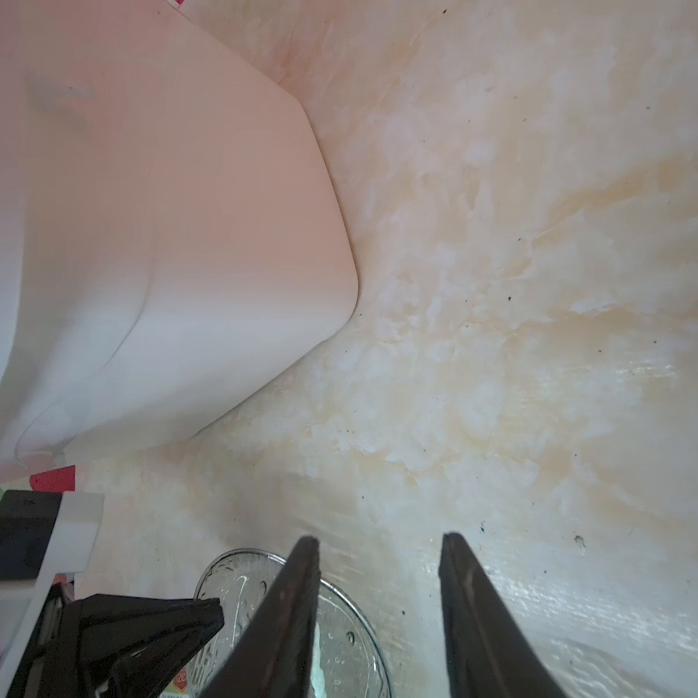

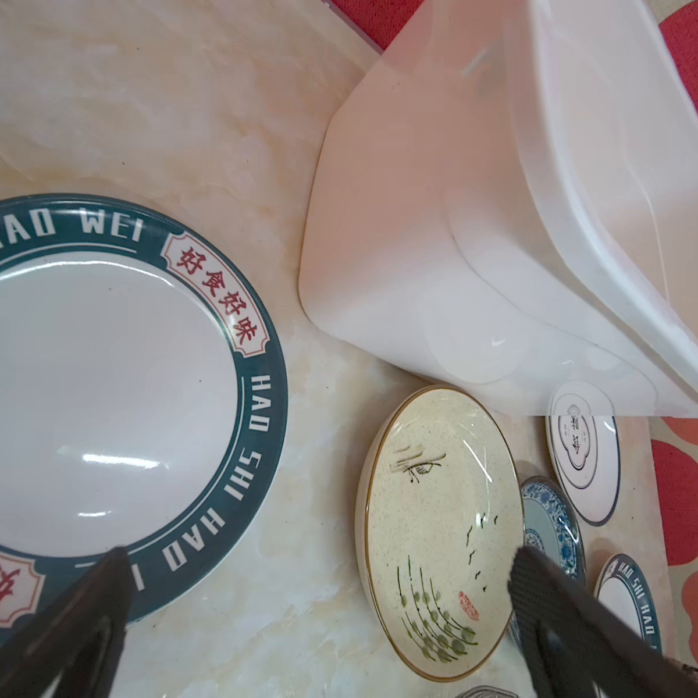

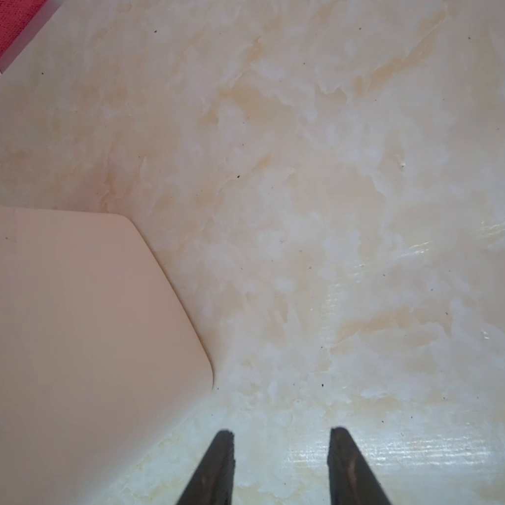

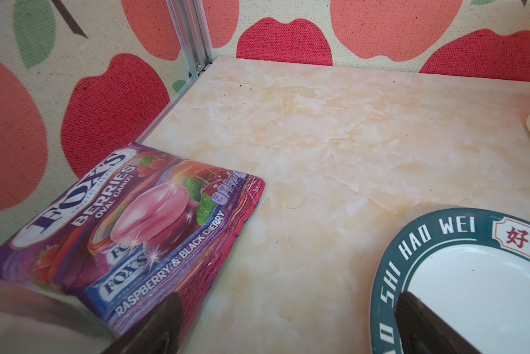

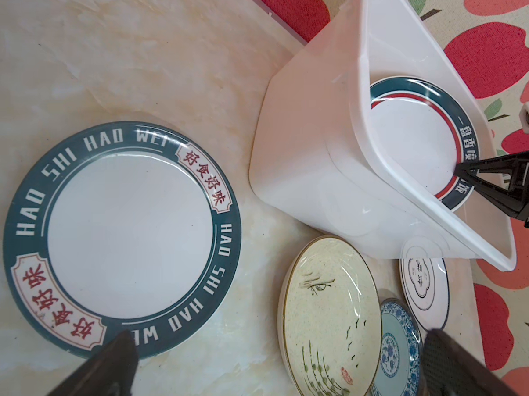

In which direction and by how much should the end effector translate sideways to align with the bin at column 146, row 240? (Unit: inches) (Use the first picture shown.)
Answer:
Maybe 3.4 inches to the left.
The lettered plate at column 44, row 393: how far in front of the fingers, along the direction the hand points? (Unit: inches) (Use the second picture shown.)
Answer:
Looks like 3.3 inches.
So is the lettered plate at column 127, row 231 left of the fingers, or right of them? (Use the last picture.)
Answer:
It's left for the lettered plate at column 127, row 231.
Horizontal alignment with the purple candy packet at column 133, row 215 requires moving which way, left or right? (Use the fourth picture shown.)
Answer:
For the purple candy packet at column 133, row 215, it's left.
